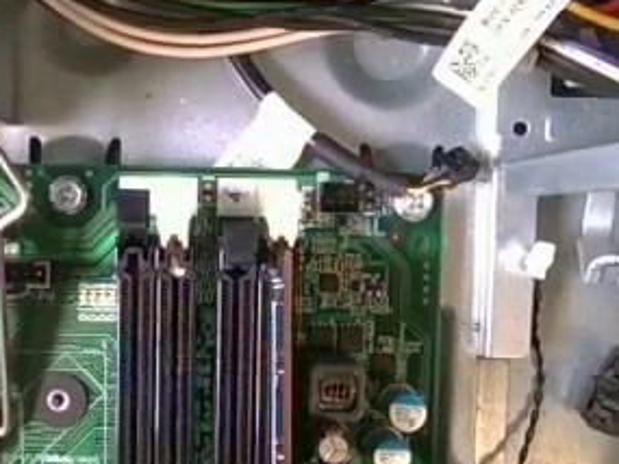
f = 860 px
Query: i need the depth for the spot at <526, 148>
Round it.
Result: 19 cm
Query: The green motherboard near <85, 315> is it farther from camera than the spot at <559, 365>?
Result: no
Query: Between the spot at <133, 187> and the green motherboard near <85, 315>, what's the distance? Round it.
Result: 3 cm
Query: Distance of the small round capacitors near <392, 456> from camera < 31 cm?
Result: yes
